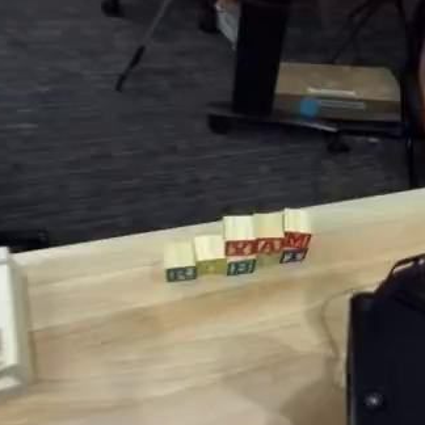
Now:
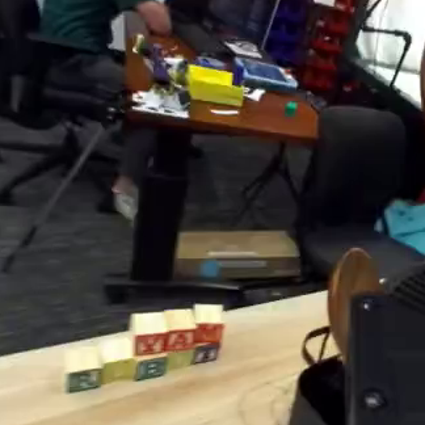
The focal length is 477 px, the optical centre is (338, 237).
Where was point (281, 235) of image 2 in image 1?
[383, 74]
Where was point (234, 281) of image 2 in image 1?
[332, 122]
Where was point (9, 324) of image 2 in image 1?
[125, 144]
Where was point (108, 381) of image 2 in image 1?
[202, 274]
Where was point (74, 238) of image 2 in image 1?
[179, 59]
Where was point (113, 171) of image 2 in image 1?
out of view
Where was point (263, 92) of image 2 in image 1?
out of view
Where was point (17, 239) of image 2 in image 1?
[128, 55]
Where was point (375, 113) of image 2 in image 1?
out of view
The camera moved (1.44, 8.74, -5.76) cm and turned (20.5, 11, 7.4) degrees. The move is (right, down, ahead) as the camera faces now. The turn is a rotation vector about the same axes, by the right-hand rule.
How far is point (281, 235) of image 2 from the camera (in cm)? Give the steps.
Match in image 1: (383, 74)
Lens distortion: small
With the camera's turn undone = (383, 74) rotated by (-20.5, -11, -7.4) degrees = (281, 252)
Disparity in y = 252 - 235 = 17 px
Pixels from centre = 252 - 237 = 15 px
Depth = (focal length × move down - pixels from centre × move ahead) / disparity = (477 × 8.74 - 15 × (-5.76)) / 17 = (4168.98 - (-86.4)) / 17 = 4255.38 / 17 = 250.3 cm
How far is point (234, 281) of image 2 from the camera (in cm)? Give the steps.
Match in image 1: (332, 122)
Lens distortion: small
With the camera's turn undone = (332, 122) rotated by (-20.5, -11, -7.4) degrees = (236, 302)
Disparity in y = 302 - 281 = 21 px
Pixels from centre = 302 - 237 = 65 px
Depth = (focal length × move down - pixels from centre × move ahead) / disparity = (477 × 8.74 - 65 × (-5.76)) / 21 = (4168.98 - (-374.4)) / 21 = 4543.38 / 21 = 216.4 cm
